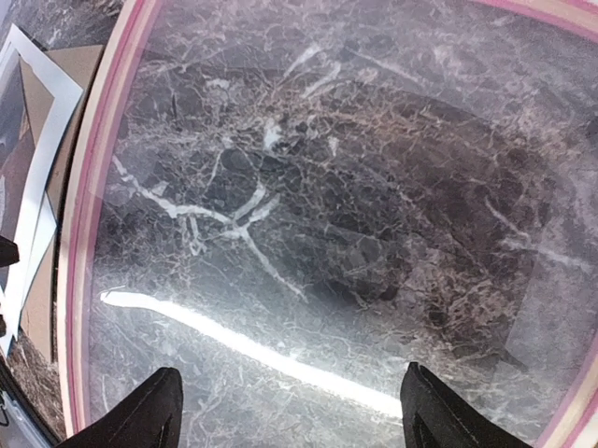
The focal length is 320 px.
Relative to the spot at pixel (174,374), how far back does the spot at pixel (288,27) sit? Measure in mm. 53 mm
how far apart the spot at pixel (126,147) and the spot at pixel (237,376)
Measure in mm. 157 mm
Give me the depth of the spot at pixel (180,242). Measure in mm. 168 mm
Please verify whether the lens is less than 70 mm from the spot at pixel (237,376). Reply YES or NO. NO
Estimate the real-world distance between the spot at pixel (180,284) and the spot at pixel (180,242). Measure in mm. 24 mm
